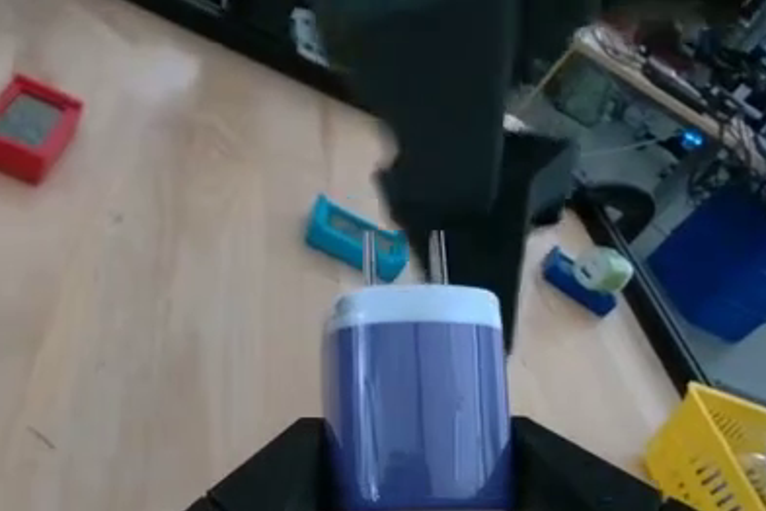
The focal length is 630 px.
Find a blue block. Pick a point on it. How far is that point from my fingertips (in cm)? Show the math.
Where the fingertips would meet: at (412, 440), depth ≈ 10.9 cm
Blue block: at (336, 227), depth ≈ 38.2 cm
Ahead = object depth - fingertip depth = 38.2 - 10.9 = 27.3 cm
Right of the fingertips ≈ -1.9 cm
Down from the fingertips ≈ -8.2 cm
Distance = √(ahead² + right² + down²) = √(27.3² + (-1.9)² + (-8.2)²) = 28.6 cm
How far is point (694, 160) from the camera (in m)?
2.509
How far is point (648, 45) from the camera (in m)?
2.412
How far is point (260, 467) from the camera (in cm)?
8.4
